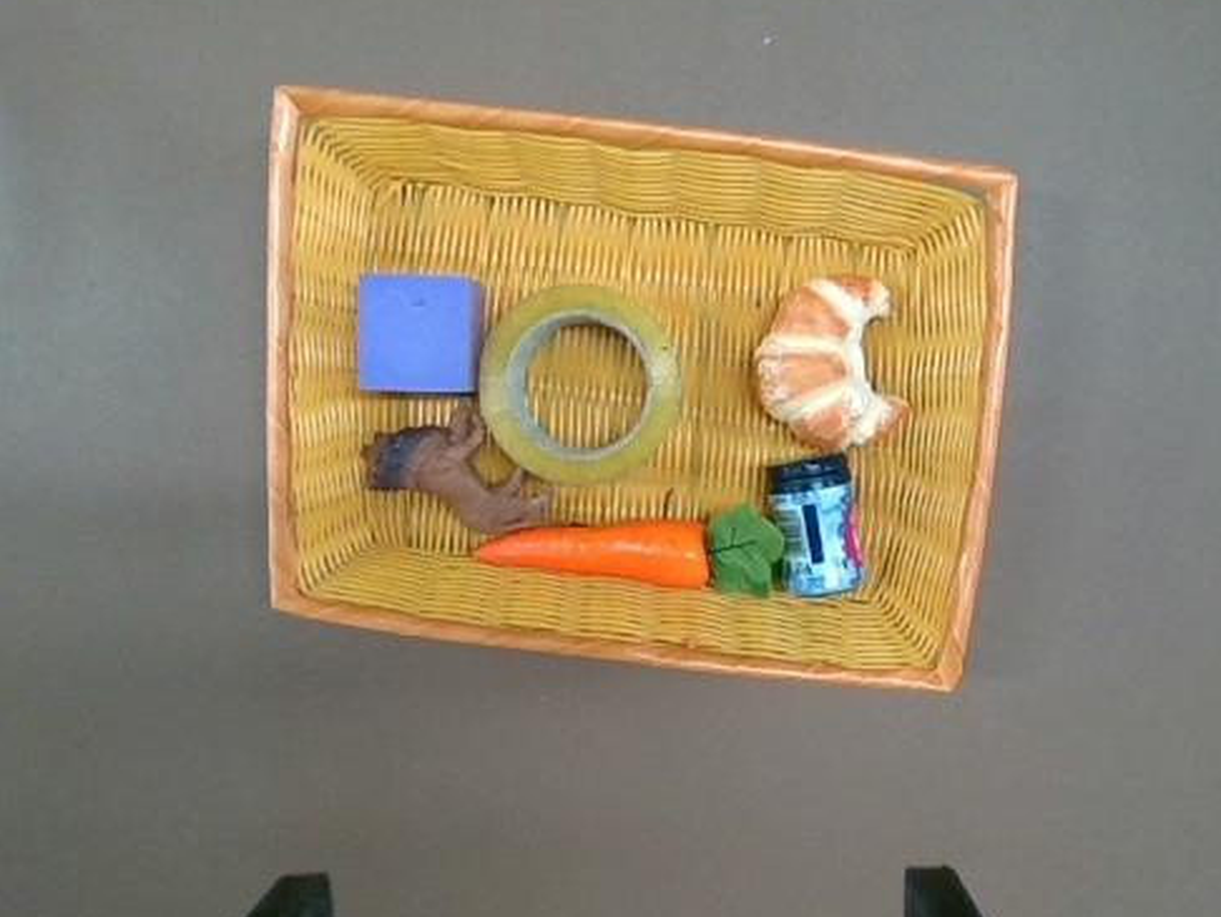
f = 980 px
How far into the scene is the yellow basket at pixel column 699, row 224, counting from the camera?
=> 0.567 m from the camera.
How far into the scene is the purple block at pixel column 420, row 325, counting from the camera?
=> 0.518 m from the camera.
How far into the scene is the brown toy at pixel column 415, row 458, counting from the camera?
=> 0.561 m from the camera.
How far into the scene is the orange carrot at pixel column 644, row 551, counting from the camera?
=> 0.566 m from the camera.
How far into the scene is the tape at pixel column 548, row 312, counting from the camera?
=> 0.533 m from the camera.
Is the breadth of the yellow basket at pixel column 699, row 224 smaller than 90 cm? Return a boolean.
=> true
